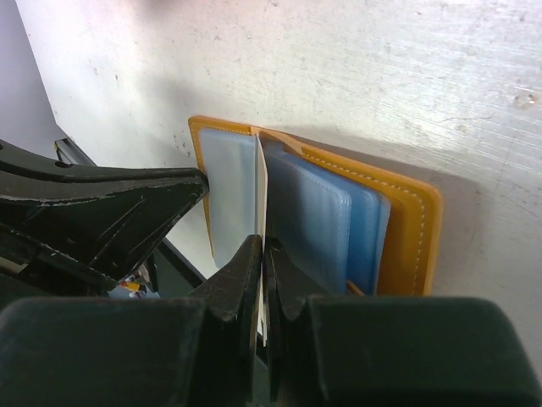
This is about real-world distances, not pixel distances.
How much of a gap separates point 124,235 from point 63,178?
0.05 meters

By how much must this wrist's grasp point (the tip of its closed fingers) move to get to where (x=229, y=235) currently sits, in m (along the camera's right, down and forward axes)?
(-0.021, 0.002, 0.057)

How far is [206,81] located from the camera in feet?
0.59

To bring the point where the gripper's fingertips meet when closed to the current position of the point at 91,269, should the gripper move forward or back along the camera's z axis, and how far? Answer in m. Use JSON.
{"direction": "forward", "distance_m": 0.039}

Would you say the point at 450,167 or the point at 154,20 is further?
the point at 154,20

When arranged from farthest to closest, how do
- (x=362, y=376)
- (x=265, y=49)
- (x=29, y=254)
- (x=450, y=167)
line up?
1. (x=29, y=254)
2. (x=265, y=49)
3. (x=450, y=167)
4. (x=362, y=376)

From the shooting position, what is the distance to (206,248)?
0.26m

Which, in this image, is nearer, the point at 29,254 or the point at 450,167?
the point at 450,167

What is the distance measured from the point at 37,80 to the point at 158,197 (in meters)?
0.54

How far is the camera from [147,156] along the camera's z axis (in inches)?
11.29

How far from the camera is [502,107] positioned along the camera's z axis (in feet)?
0.28

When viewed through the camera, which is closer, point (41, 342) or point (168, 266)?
point (41, 342)

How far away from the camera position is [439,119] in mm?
97

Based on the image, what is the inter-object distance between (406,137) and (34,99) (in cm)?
66.9

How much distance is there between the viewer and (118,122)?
1.034ft

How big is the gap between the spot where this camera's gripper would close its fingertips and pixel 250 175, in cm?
3.7

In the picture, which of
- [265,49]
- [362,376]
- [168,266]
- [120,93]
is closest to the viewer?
[362,376]

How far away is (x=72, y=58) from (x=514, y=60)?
407 mm

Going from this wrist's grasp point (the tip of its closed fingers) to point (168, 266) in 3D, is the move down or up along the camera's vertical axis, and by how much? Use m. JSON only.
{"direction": "down", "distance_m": 0.049}

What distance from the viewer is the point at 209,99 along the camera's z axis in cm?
18.4

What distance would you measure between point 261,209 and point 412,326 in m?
0.12

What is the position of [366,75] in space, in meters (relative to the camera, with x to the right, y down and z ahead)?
(0.032, -0.042, 0.109)

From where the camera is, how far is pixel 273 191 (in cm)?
15.4

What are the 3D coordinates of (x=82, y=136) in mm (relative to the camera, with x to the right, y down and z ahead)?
(-254, -89, 449)

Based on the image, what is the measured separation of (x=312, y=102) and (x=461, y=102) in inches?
2.15

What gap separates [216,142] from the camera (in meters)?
0.18

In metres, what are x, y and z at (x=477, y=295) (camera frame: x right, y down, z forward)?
(0.067, 0.030, 0.106)
